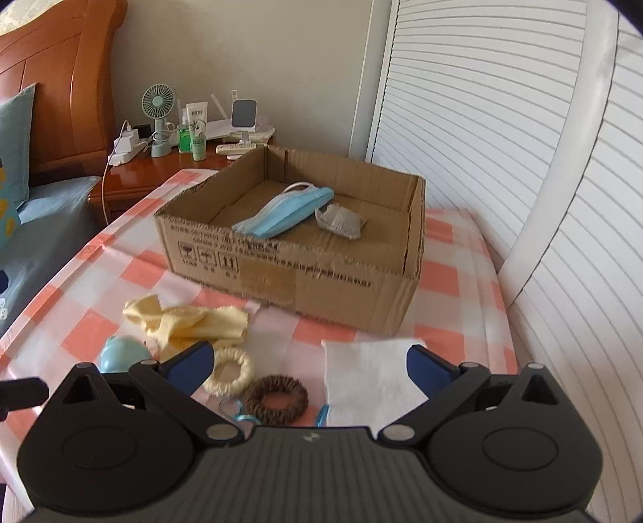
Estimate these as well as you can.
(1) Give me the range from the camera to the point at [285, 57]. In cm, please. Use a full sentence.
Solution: The estimated depth of the point at [285, 57] from the camera is 77 centimetres.
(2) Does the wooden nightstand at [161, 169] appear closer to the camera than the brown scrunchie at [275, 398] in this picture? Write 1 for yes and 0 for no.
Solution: 0
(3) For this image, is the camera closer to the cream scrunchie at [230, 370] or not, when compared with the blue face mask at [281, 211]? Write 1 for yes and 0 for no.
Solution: 1
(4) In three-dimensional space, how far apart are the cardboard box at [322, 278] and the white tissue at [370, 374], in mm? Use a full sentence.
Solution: Going straight from the cardboard box at [322, 278] to the white tissue at [370, 374] covers 91 millimetres.
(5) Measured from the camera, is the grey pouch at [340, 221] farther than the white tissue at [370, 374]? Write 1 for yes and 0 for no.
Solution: 1
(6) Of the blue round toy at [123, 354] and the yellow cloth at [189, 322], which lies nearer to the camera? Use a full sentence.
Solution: Looking at the blue round toy at [123, 354] and the yellow cloth at [189, 322], the camera sits closer to the blue round toy.
